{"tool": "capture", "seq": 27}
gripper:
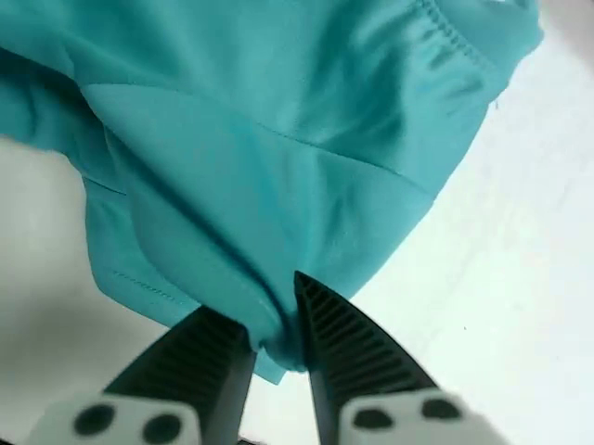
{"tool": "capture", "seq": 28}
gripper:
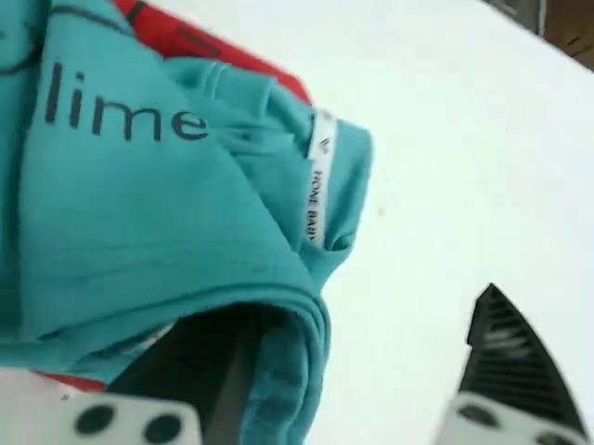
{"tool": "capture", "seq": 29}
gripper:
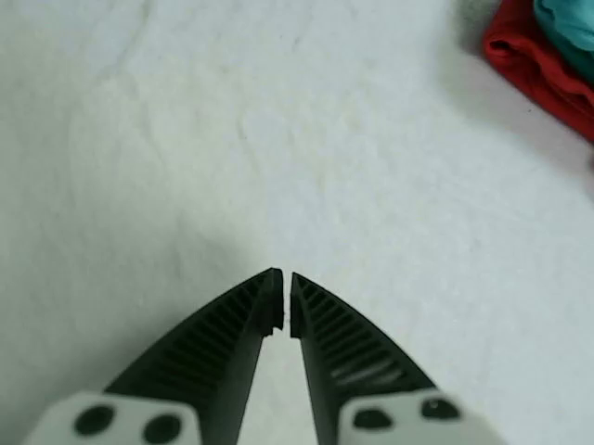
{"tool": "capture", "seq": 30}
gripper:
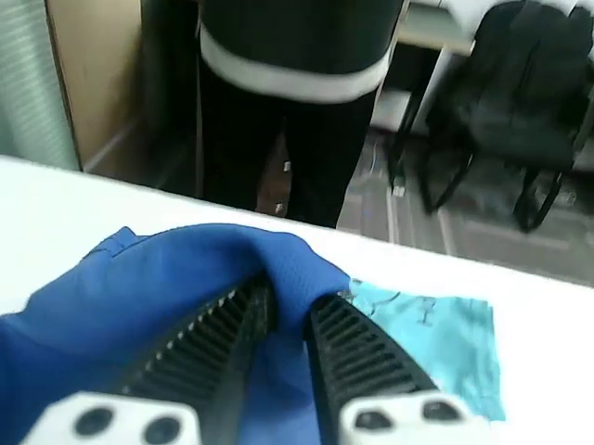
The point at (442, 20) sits 176.9 cm from the camera.
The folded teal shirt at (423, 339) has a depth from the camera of 41.2 cm.
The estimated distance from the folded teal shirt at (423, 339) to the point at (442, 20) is 172.7 cm.
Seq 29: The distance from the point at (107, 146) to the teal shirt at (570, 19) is 18.3 cm.
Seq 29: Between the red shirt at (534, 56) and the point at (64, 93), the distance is 19.2 cm.
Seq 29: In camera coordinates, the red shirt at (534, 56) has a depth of 18.4 cm.
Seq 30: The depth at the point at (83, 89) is 138.0 cm.
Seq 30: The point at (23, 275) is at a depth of 42.3 cm.
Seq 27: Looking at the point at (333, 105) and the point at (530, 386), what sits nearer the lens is the point at (333, 105).
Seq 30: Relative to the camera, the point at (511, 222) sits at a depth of 193.9 cm.
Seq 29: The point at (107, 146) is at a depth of 15.1 cm.
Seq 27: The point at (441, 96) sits 17.5 cm from the camera.
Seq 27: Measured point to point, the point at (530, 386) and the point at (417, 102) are 16.5 cm apart.
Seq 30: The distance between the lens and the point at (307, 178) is 104.0 cm.
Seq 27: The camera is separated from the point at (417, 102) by 17.2 cm.
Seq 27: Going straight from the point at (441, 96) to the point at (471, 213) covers 6.1 cm.
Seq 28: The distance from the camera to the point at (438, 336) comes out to 24.1 cm.
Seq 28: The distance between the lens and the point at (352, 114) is 22.8 cm.
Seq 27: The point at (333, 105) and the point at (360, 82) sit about 1.5 cm from each other.
